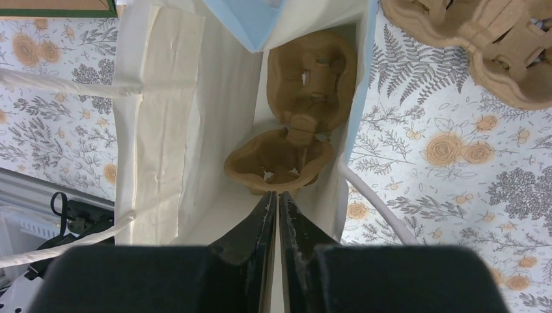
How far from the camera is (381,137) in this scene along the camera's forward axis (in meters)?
0.370

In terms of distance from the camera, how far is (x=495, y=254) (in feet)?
1.316

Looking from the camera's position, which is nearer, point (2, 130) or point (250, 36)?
point (250, 36)

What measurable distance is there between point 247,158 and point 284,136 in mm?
57

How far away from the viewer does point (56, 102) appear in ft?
1.450

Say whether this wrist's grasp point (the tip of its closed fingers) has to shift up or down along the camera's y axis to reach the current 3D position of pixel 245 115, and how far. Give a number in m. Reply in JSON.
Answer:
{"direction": "up", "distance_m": 0.069}

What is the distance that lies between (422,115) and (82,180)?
1.814 feet

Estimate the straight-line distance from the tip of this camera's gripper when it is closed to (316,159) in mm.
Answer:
151

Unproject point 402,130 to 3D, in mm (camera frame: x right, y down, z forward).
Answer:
(159, -37, 361)

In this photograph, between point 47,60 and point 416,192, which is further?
point 47,60

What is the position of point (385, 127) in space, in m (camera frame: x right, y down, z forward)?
(0.137, -0.042, 0.363)

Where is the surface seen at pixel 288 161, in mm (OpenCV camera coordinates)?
(12, 2, 340)

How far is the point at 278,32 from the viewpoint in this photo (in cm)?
10.4

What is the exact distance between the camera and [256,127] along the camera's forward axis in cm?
36.6

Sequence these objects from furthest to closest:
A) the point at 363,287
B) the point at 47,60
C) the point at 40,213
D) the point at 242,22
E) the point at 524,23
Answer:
the point at 40,213 → the point at 47,60 → the point at 524,23 → the point at 242,22 → the point at 363,287

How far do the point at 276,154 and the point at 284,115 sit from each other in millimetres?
46

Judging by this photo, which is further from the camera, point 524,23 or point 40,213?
point 40,213

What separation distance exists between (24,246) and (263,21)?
0.759 metres

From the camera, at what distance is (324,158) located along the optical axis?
29.1 cm

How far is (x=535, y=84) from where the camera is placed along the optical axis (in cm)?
28.8

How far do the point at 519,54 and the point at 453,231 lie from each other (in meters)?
0.238

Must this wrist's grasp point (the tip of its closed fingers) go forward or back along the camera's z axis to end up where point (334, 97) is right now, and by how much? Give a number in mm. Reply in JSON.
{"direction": "forward", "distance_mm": 184}

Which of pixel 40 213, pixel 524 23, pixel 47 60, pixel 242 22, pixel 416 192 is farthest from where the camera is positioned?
pixel 40 213

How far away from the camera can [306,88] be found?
0.342 metres

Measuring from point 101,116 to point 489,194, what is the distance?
574mm

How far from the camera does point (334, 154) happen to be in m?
0.314

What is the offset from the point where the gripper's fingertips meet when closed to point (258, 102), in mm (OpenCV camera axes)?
(-25, -90, 208)
